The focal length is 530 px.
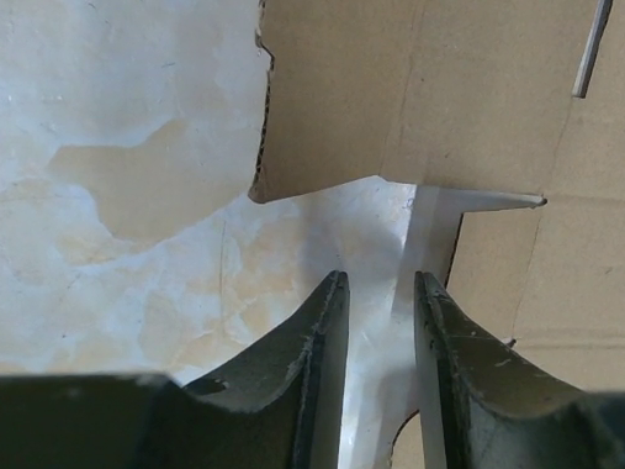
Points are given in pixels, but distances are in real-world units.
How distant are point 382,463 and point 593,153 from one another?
0.123m

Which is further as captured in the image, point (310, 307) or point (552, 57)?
point (552, 57)

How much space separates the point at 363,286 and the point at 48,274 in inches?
3.21

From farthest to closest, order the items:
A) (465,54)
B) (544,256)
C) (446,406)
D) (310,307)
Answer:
(544,256)
(465,54)
(310,307)
(446,406)

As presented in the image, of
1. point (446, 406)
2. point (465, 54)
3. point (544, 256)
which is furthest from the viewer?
point (544, 256)

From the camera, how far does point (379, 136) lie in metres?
0.140

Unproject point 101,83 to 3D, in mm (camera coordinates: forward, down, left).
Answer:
(127, -35, 48)

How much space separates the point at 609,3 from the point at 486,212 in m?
0.068

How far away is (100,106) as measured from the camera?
0.129m

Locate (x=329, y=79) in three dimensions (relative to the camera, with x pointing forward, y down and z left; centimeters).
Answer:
(13.3, -3.9, -0.5)

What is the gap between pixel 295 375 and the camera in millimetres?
80

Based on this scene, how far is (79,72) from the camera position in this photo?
126 mm

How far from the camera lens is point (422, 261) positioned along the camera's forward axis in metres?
0.156

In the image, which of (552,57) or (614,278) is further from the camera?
(614,278)

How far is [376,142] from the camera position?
14.1cm

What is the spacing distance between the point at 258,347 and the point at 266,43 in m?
0.073

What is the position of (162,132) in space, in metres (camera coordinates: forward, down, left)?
(0.133, -0.025, 0.036)

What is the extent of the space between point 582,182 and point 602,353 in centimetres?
6.6

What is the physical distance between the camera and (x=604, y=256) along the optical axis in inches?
6.48

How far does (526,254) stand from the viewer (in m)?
0.160

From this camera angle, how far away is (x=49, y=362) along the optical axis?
0.490ft

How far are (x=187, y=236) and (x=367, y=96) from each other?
0.059 m
